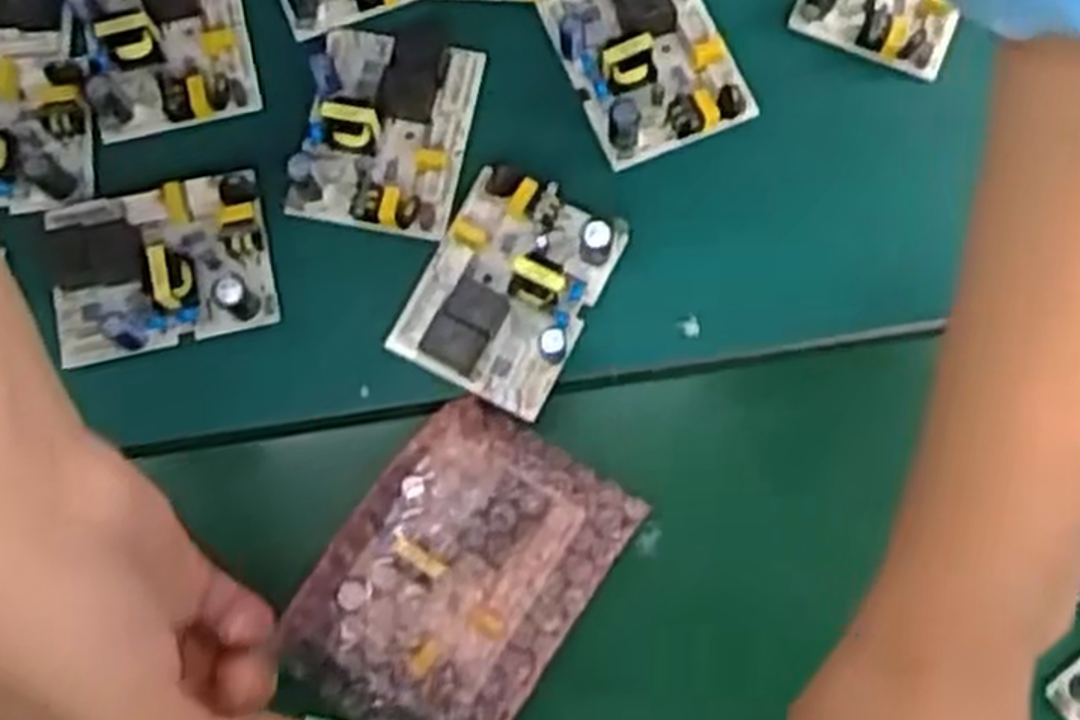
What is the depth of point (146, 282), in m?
0.412
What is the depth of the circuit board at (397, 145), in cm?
44.1
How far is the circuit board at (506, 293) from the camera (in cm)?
42.7
